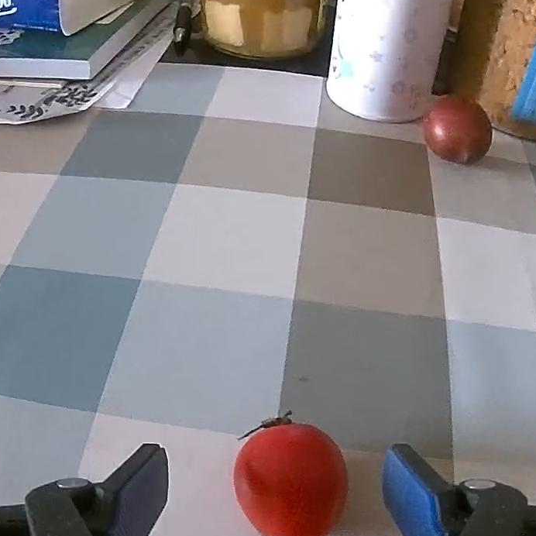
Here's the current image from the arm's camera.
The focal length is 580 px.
> Which one is more distant from the lens: the checked cloth at column 196, row 250 or the tomato at column 290, row 485? Answer in JSON.
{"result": "checked cloth"}
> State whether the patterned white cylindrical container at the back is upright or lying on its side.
Upright
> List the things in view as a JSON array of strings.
["red tomato-like fruit", "dark reddish round fruit", "checked tablecloth", "gripper fingers", "patterned white cylindrical container", "glass jar", "books", "papers", "black pen", "brown speckled container"]
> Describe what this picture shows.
A gripper's two fingers are on either side of a red tomato-like fruit on a checked tablecloth, with a small dark reddish round fruit, books, papers and containers further back.
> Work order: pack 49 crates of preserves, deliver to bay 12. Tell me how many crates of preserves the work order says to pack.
The work order says to pack 49 crates of preserves.
